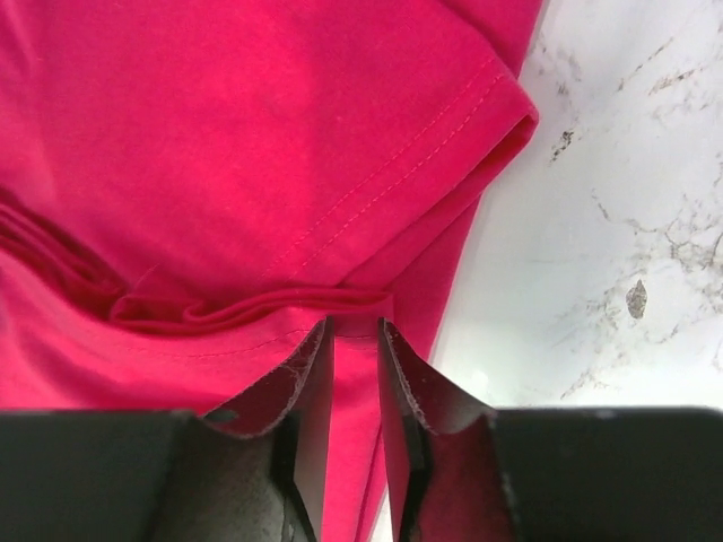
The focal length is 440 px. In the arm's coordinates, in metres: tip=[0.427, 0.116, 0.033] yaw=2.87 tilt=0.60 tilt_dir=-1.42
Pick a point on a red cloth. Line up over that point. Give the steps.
Red cloth: at (229, 172)
Where the gripper would land: (359, 324)
Offset right in the image ≈ -0.047 m
Offset up in the image ≈ 0.051 m
Image right, in the arm's axes = (cos(yaw), sin(yaw)) = (cos(2.87), sin(2.87)) = (-0.963, 0.268)
Image up, in the arm's axes = (-sin(yaw), cos(yaw)) = (-0.268, -0.963)
Move = offset right × image right + offset up × image up = -0.047 × (-0.963, 0.268) + 0.051 × (-0.268, -0.963) = (0.032, -0.062) m
Goal = tip + move = (0.427, 0.116) + (0.032, -0.062) = (0.459, 0.054) m
Length of the move = √(0.032² + (-0.062)²) = 0.070 m
Already lined up (within 0.02 m)? 0.070 ≥ 0.02, so no
